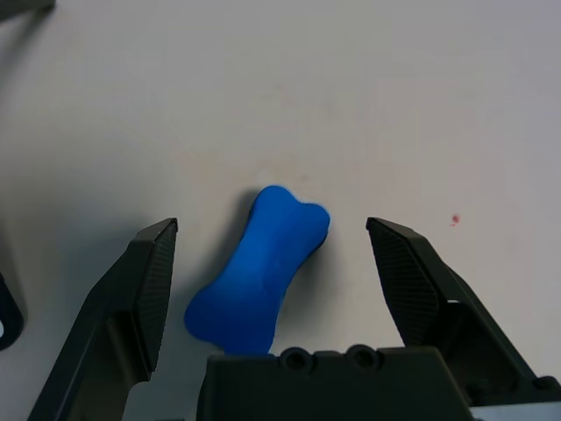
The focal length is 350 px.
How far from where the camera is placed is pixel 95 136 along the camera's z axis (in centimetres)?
17.2

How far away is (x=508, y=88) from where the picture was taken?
0.638ft

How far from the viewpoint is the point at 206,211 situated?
6.75 inches

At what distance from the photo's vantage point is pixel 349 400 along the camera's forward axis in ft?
0.20

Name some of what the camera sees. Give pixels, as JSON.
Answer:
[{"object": "blue bone-shaped eraser", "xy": [258, 271]}]

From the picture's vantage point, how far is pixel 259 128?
0.18m

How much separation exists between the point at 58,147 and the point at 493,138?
0.23 m

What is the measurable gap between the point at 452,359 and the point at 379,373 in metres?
0.04

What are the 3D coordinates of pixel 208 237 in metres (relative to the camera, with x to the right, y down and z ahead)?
(-0.033, 0.013, 0.170)

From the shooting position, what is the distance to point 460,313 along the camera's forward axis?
0.09 m

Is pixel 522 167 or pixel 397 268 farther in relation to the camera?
pixel 522 167

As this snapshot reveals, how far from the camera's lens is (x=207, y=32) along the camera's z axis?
183mm

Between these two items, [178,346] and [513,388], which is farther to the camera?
[178,346]

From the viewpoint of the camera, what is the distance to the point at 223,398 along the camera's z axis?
6.1cm

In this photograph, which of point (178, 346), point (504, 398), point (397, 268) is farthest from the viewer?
point (178, 346)

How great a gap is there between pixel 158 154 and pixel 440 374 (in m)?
0.15

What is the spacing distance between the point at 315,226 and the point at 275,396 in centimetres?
10.4

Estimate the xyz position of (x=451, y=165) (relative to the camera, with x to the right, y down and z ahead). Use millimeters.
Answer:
(95, -24, 185)
